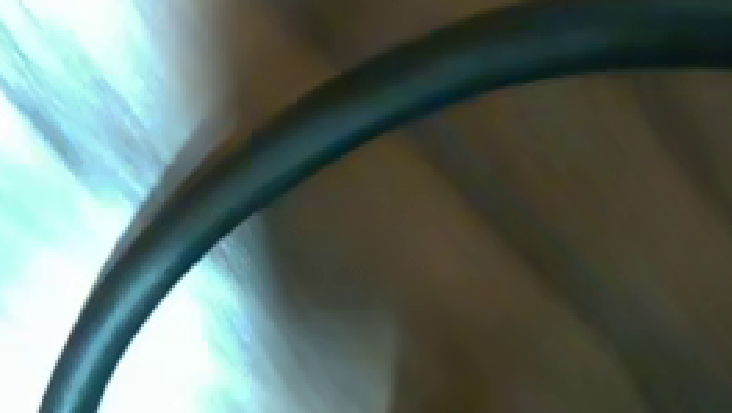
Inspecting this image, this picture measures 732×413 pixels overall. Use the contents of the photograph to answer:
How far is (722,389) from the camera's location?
8.4cm

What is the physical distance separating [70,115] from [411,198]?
0.027 m

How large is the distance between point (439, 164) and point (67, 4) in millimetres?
30

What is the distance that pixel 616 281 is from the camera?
0.079 metres

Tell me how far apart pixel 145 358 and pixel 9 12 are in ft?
0.104

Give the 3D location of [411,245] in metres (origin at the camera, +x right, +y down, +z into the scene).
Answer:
(0.004, 0.003, 0.076)

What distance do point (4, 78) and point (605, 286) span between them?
0.170ft

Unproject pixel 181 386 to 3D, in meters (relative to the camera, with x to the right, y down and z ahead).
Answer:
(-0.017, 0.017, 0.083)

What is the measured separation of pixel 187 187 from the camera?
7.3cm

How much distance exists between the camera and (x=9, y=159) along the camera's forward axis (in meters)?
0.073

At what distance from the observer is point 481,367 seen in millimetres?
82

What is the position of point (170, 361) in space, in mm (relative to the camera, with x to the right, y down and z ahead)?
(-17, 14, 82)

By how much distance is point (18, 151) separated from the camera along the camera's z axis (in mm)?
73

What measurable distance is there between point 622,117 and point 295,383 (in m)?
0.038

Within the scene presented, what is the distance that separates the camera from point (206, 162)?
73mm

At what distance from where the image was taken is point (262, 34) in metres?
0.068

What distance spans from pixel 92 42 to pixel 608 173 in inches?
1.62

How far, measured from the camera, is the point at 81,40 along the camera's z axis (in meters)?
0.068
